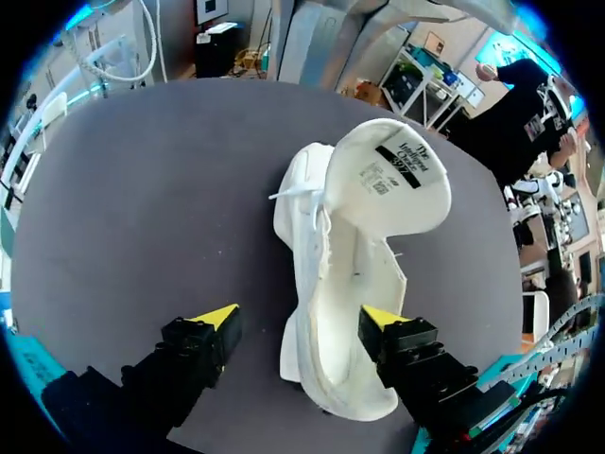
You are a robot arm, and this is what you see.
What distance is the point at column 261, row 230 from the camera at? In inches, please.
9.1 inches
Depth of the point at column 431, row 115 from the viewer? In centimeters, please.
151.6 centimeters
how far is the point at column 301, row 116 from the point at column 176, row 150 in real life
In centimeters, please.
21.8 centimeters
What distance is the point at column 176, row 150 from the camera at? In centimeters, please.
24.2 centimeters
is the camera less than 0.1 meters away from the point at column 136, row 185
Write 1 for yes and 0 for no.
0
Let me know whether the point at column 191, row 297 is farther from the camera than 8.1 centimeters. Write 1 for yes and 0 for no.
1
